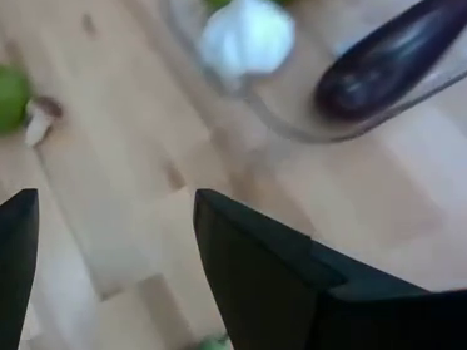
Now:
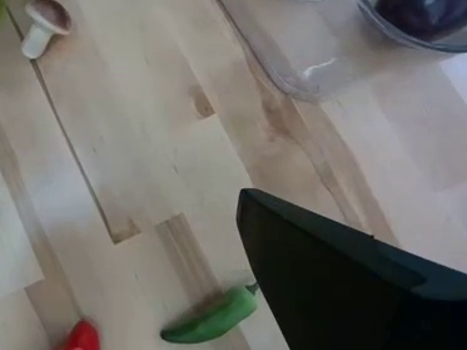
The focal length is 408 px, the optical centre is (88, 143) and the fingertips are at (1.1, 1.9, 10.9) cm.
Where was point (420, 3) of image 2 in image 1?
[345, 89]
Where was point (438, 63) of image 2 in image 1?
[379, 134]
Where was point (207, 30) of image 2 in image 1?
[177, 116]
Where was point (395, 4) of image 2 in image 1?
[327, 91]
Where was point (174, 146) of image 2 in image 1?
[151, 214]
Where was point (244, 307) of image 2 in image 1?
out of view
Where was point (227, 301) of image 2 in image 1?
out of view
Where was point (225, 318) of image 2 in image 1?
out of view
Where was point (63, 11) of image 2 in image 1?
[57, 104]
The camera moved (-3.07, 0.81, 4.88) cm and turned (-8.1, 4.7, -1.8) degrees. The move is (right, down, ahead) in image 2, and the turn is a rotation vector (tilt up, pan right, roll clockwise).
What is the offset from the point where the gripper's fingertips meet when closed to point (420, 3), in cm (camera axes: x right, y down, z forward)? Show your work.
In image 1: (345, 89)
Lens distortion: small
With the camera's turn undone = (345, 89) rotated by (8.1, -4.7, 1.8) degrees = (309, 40)
Disparity in x = 309 - 420 = -111 px
Pixels from centre = 309 - 88 = 221 px
Depth = (focal length · move right - pixels from centre · move ahead) / disparity = (408 · (-3.07) - 221 · 4.88) / (-111) = (-1252.56 - 1078.48) / (-111) = -2331.04 / (-111) = 21.0 cm
Right of the camera ≈ 17.3 cm
Down from the camera ≈ -7.3 cm
Offset = (right, down, depth) - fingertips = (17.3, -7.3, 21.0) - (1.1, 1.9, 10.9) = (16.2, -9.2, 10.1) cm
Is that point where the fingertips would close? no
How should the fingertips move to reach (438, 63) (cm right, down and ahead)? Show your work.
In image 1: (379, 134)
Lens distortion: small
With the camera's turn undone = (379, 134) rotated by (8.1, -4.7, 1.8) degrees = (335, 86)
Disparity in x = 335 - 438 = -103 px
Pixels from centre = 335 - 88 = 247 px
Depth = (focal length · move right - pixels from centre · move ahead) / disparity = (408 · (-3.07) - 247 · 4.88) / (-103) = (-1252.56 - 1205.36) / (-103) = -2457.92 / (-103) = 23.9 cm
Right of the camera ≈ 20.8 cm
Down from the camera ≈ -4.7 cm
Offset = (right, down, depth) - fingertips = (20.8, -4.7, 23.9) - (1.1, 1.9, 10.9) = (19.7, -6.6, 13.0) cm
Is that point where the fingertips would close? no
